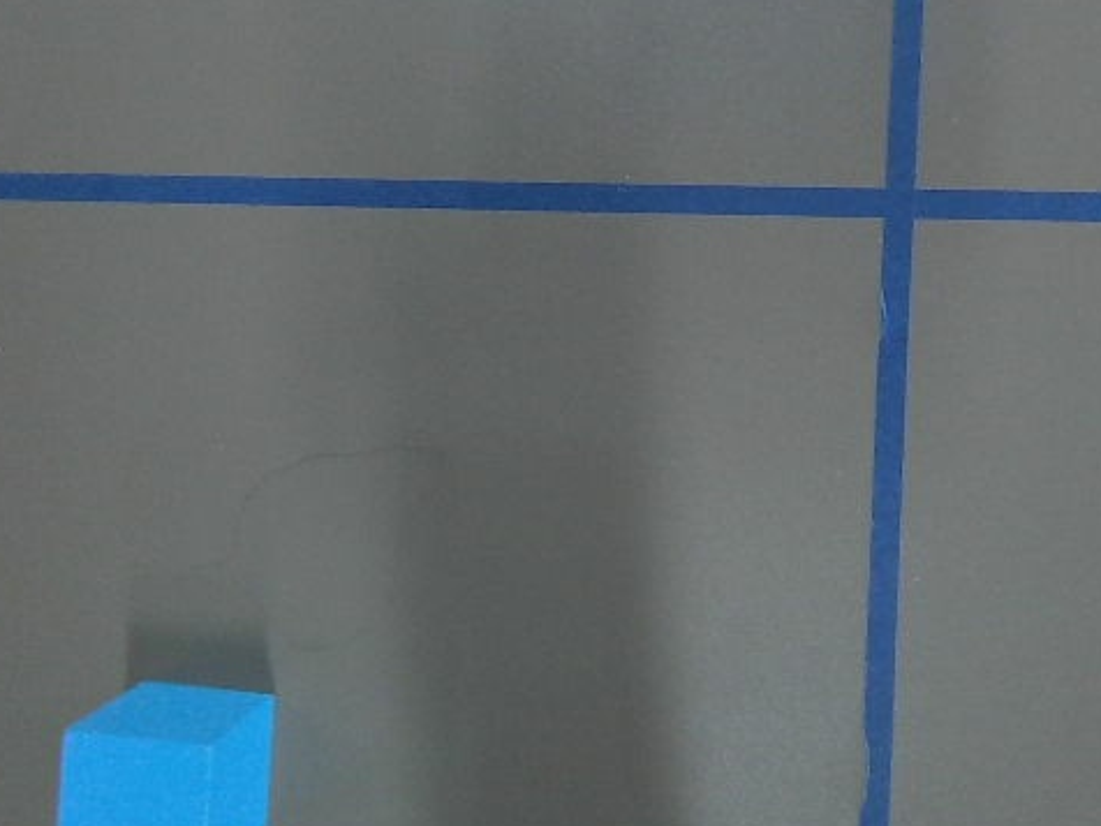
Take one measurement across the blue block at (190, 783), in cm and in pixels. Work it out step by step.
True size ≈ 6.6 cm
Opposite edges: (63, 777), (266, 788)
Apparent size = √((266 - 63)² + (788 - 777)²) = 203 px
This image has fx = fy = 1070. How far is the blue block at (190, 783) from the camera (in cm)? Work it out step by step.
Distance = focal length · true size / apparent size = 1070 · 6.6 / 203 = 34.8 cm
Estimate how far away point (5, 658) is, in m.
0.386
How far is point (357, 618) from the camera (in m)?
0.382
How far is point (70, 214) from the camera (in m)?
0.387
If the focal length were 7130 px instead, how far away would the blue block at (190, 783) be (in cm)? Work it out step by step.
Distance = focal length · true size / apparent size = 7130 · 6.6 / 203 = 231.8 cm
